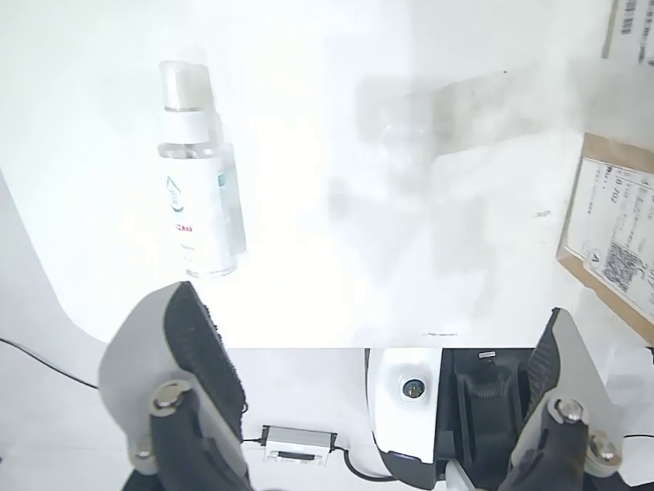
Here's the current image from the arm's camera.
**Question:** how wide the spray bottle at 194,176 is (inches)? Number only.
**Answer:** 1.5

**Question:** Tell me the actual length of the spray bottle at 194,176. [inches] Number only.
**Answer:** 5.6

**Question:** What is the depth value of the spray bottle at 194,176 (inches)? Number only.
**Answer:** 8.8

